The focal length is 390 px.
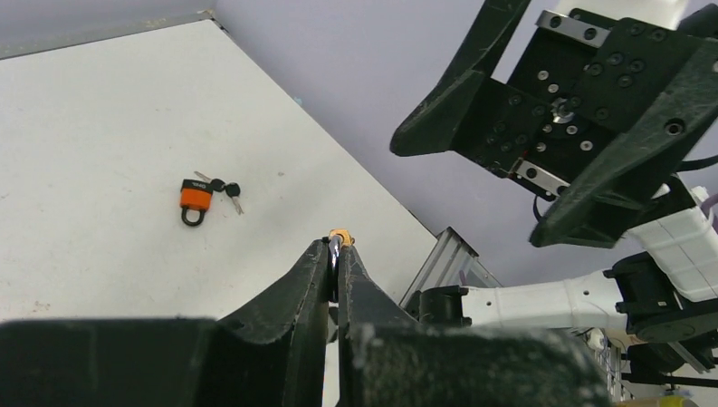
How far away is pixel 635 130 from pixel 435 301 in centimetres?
43.2

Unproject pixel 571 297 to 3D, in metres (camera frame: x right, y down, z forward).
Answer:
(0.270, 0.120, 0.501)

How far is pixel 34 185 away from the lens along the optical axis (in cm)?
49.1

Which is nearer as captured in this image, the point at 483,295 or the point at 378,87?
the point at 483,295

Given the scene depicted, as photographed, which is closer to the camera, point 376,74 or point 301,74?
point 376,74

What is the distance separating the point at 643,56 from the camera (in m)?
0.192

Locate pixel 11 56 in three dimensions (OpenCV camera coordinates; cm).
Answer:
(-52.6, -22.2, 57.4)

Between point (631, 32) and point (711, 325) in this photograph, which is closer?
point (631, 32)

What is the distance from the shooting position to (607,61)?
201 mm

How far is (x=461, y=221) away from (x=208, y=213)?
20.67 inches

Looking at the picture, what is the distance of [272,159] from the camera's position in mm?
729

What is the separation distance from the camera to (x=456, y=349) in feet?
0.106

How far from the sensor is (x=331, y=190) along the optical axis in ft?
2.511

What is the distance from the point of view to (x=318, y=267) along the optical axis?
0.374 ft

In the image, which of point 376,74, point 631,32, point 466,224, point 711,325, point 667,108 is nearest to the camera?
point 667,108

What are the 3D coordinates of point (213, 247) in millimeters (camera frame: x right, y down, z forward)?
(-216, 65, 575)

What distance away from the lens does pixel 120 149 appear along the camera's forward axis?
0.581 m

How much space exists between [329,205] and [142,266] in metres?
0.338

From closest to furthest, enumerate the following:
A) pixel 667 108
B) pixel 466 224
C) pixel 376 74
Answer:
pixel 667 108
pixel 376 74
pixel 466 224

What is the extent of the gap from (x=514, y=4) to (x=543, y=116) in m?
0.062

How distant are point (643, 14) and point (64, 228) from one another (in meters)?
0.603

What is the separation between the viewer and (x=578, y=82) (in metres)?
0.209

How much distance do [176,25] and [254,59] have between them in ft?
0.588
